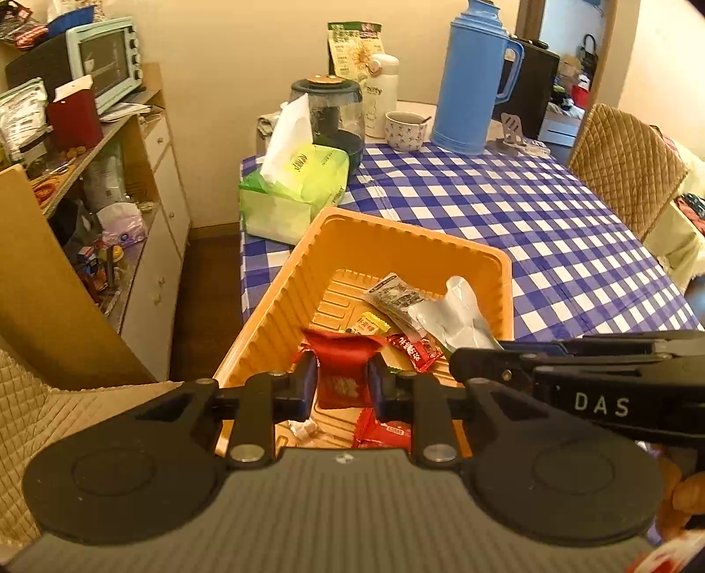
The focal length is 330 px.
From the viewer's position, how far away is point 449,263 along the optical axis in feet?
1.120

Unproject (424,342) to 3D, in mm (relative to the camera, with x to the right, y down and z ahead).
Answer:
(75, 59, 298)

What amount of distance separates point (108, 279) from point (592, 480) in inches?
32.81

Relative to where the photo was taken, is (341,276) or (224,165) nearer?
(341,276)

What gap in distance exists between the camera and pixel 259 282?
0.368 m

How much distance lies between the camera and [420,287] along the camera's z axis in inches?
14.37

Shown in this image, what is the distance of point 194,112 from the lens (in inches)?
43.14

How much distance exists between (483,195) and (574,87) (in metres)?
4.651

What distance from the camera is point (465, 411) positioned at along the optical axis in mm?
88

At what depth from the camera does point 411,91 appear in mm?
1216

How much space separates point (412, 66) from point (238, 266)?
3.715ft

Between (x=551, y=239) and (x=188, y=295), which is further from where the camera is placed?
(x=188, y=295)

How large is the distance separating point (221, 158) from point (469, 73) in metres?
1.073

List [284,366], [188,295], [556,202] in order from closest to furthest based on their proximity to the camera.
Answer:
[284,366] < [556,202] < [188,295]

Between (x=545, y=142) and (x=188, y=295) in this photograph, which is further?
(x=545, y=142)

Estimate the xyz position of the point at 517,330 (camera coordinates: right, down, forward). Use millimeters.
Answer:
(198, 59, 335)

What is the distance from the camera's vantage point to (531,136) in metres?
1.101

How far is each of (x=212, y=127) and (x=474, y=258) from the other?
122.2 cm

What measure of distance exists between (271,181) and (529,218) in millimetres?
426

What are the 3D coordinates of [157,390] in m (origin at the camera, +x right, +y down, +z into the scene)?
(-0.387, 0.230, 0.573)

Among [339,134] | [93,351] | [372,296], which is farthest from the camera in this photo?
[93,351]

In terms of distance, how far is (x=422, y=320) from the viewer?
0.608ft

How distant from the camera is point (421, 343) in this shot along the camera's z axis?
298 millimetres
